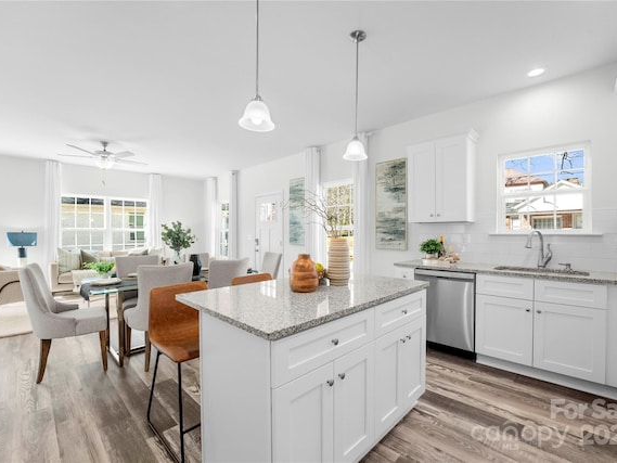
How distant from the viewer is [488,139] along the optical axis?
10.6 ft

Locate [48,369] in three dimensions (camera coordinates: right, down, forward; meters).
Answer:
(-2.36, 1.25, 2.78)

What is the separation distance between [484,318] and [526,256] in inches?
32.3

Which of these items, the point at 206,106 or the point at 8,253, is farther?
the point at 8,253

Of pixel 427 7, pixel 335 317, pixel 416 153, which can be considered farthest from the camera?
pixel 416 153

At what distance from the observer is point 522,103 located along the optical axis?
302cm

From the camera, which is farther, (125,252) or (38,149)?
(125,252)

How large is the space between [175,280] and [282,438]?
186cm

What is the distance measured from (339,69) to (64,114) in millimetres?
3508

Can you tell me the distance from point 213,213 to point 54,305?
5.49 m

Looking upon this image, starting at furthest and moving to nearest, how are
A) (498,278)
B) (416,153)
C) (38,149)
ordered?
(38,149), (416,153), (498,278)

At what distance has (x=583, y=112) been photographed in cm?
269

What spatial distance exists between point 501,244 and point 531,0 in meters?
2.13

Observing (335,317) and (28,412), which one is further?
(28,412)

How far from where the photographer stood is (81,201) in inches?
270

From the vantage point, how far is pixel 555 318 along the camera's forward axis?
2361 mm

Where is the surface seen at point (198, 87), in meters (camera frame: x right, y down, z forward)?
(-1.13, -1.49, 3.13)

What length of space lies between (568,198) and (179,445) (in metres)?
3.80

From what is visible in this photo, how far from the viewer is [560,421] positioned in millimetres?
1944

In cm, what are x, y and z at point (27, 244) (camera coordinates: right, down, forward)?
(-518, 24, 566)

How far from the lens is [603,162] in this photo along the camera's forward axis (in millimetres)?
2601

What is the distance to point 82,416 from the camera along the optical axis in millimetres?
2050

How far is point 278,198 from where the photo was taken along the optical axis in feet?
20.1
